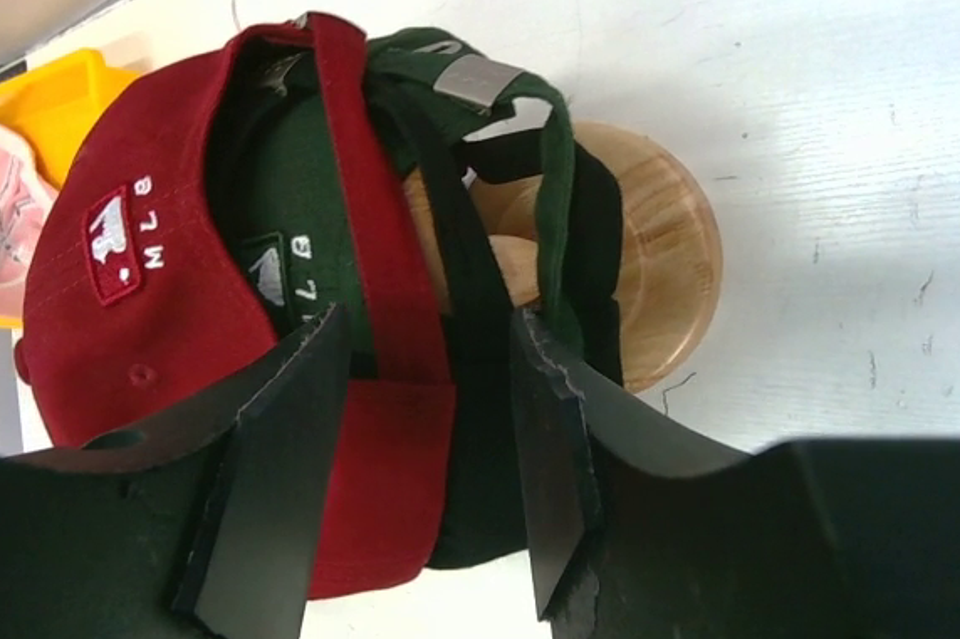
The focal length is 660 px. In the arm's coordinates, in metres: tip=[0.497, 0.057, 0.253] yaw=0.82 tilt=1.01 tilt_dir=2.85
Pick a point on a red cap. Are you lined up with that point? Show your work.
Red cap: pixel (143, 312)
Where the gripper would land if it went straight down: (474, 316)
Error right in the picture ≈ -0.071 m
Error up in the picture ≈ 0.000 m
Picture right, in the arm's axes = (cos(yaw), sin(yaw)) = (cos(0.82), sin(0.82)) = (0.682, 0.731)
Picture up, in the arm's axes = (-sin(yaw), cos(yaw)) = (-0.731, 0.682)
Move = error right × picture right + error up × picture up = -0.071 × (0.682, 0.731) + 0.000 × (-0.731, 0.682) = (-0.048, -0.052) m
Goal = tip + move = (0.497, 0.057) + (-0.048, -0.052) = (0.449, 0.005) m
Distance to move = √((-0.048)² + (-0.052)²) = 0.071 m
Lined up (within 0.02 m)? 0.071 ≥ 0.02, so no
